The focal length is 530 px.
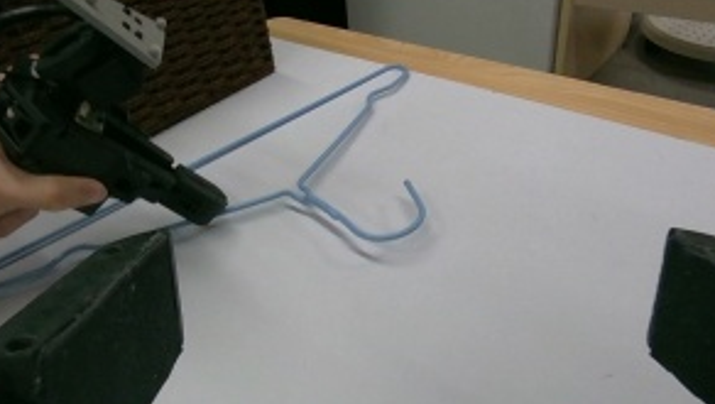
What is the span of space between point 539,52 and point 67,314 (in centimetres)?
160.2

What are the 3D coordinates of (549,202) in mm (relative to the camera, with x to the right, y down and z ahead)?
(125, 0, 345)

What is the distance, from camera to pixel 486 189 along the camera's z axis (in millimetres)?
362

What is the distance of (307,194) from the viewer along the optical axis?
37.8cm

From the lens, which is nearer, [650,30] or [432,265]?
[432,265]

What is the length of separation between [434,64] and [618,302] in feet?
1.170

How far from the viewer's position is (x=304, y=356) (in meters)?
0.272

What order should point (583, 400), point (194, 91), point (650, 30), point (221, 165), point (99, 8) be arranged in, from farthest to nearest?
point (650, 30), point (194, 91), point (221, 165), point (99, 8), point (583, 400)

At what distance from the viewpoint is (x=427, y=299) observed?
0.956 ft

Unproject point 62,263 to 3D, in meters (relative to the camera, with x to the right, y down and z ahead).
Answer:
(-0.195, 0.041, 0.352)

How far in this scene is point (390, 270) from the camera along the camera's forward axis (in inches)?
12.32

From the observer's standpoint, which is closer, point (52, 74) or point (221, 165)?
point (52, 74)

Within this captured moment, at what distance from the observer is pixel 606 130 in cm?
40.2

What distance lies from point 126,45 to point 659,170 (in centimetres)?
33.9

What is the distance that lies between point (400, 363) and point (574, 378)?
0.082m

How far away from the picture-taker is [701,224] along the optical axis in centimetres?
31.2

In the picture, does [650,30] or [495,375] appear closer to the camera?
[495,375]

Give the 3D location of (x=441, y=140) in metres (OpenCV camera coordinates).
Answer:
(0.066, -0.048, 0.418)

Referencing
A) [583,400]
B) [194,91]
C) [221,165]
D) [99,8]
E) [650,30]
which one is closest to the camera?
[583,400]

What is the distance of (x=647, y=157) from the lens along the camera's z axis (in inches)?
14.55

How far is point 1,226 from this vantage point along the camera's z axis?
30.9 cm

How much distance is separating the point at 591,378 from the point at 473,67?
381 mm

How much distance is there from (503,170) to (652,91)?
1487mm
